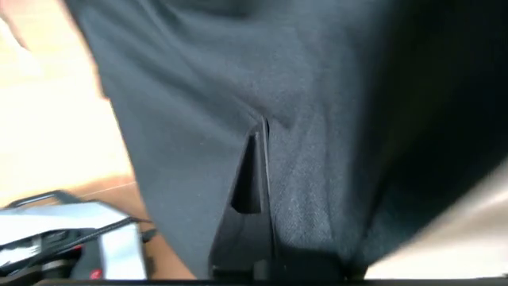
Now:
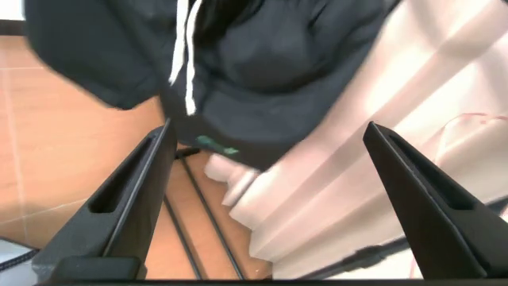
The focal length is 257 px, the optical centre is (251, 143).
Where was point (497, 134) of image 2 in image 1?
out of view
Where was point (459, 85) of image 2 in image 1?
out of view
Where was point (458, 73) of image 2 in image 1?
out of view
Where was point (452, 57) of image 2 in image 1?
out of view
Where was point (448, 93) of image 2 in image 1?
out of view
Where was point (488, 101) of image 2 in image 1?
out of view
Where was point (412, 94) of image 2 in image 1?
out of view
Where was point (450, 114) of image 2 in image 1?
out of view
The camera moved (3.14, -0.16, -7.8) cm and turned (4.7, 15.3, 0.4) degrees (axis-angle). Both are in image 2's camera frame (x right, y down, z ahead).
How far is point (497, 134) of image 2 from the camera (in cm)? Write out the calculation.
Same point in image 1: out of view, so can't triangulate
Depth ≈ 41.4 cm
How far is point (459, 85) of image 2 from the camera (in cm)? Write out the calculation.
Same point in image 1: out of view, so can't triangulate
Depth ≈ 42.9 cm
